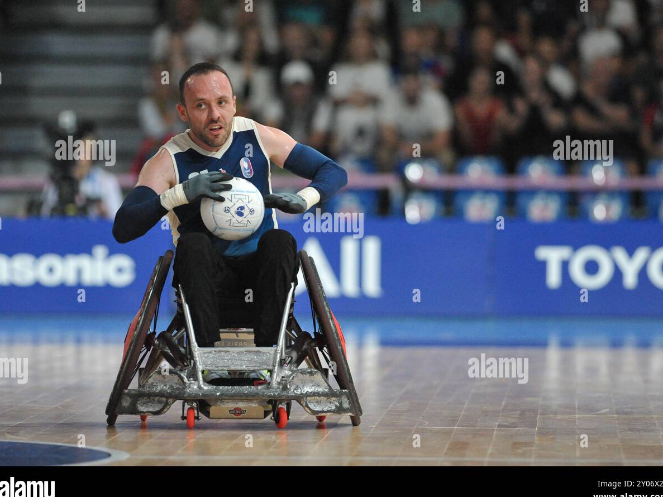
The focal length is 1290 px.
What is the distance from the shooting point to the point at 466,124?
14.8 metres

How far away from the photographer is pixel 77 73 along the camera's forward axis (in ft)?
60.1

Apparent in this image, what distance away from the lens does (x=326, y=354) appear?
23.9 feet

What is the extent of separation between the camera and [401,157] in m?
14.4

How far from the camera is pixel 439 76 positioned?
15.5 meters

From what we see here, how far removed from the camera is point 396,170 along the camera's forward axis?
46.2ft

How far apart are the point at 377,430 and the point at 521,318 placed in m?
7.43

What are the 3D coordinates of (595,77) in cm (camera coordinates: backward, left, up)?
(-1533, -315, 204)

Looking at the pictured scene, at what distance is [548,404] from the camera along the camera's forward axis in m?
7.87

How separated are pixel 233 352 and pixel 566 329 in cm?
706

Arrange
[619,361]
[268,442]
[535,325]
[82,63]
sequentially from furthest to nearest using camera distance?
[82,63]
[535,325]
[619,361]
[268,442]

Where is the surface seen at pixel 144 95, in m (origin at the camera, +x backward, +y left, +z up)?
(-17.91, 2.60, 2.13)

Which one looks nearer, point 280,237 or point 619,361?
point 280,237

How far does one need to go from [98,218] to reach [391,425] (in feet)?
24.9

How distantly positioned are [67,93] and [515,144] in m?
6.88

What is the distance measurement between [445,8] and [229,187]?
405 inches

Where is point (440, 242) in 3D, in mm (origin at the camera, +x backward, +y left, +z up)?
(-13865, -1180, 69)

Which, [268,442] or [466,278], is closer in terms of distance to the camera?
[268,442]

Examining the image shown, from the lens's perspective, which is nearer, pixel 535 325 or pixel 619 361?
pixel 619 361

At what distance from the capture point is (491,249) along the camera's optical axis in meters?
13.9

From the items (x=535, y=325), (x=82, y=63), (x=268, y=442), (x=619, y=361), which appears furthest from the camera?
(x=82, y=63)

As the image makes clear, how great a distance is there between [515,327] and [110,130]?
23.0ft

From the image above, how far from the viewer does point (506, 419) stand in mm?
7193
